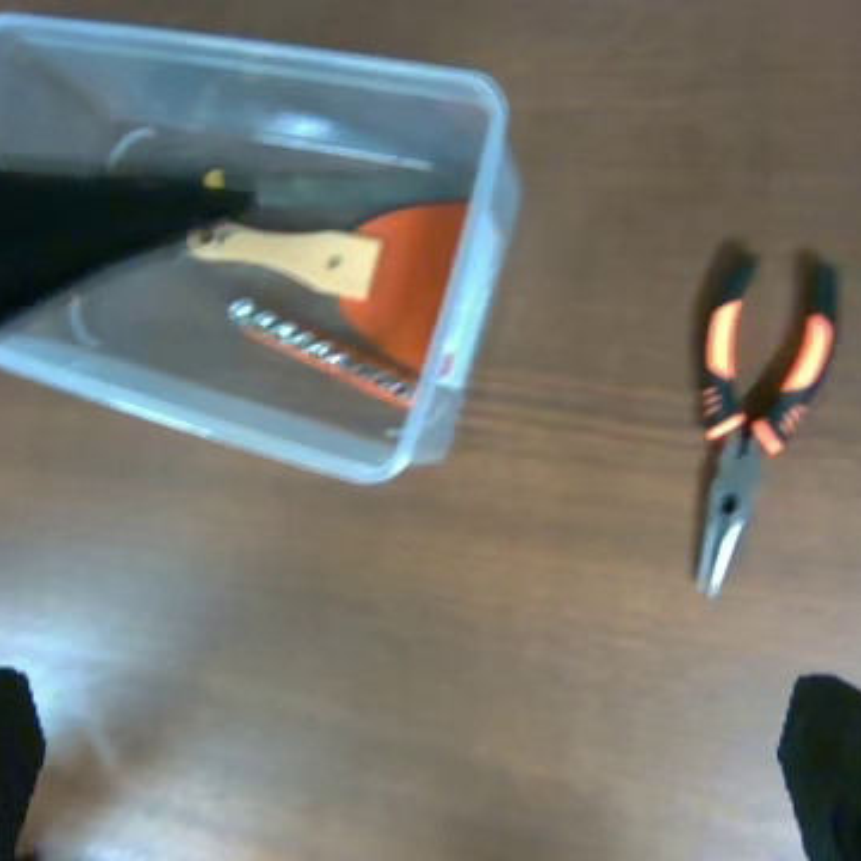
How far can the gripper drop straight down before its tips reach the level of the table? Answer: 325 millimeters.
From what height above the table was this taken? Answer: 416 millimeters.
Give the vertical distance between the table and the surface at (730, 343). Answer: 16 millimeters.
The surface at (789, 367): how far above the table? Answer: 0 millimeters.
